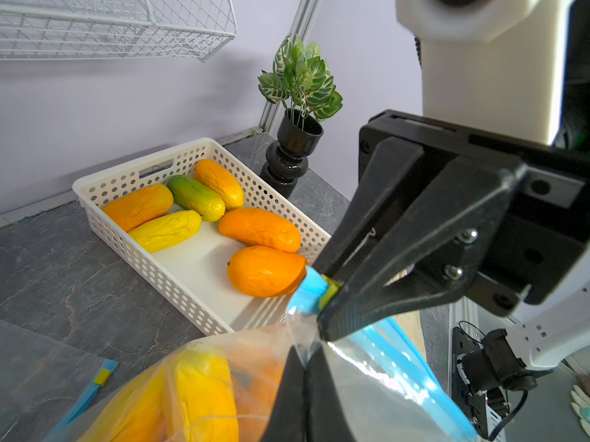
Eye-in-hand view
How much distance separates the camera from point x=277, y=172? [cm] Just the number.
Answer:
56.2
Estimate, in the real 3D scene, the distance from point x=270, y=38 to point x=588, y=305. [cm] Just the number.
Answer:
75.4
What distance separates point x=270, y=38 from the camera? [cm] Just the number.
Answer:
61.0
From the camera, how far is point x=588, y=305? [cm] Just the number.
Answer:
32.4
What's the difference between how far point x=198, y=290 is and how far point x=88, y=341 is from the camera? [cm] Just the number.
Answer:
9.0
What distance separates point x=25, y=301 from point x=585, y=167? [cm] Just the number.
Answer:
48.6
Please determine how far apart point x=277, y=172 and point x=88, y=341 are. [cm] Just the number.
Answer:
40.8
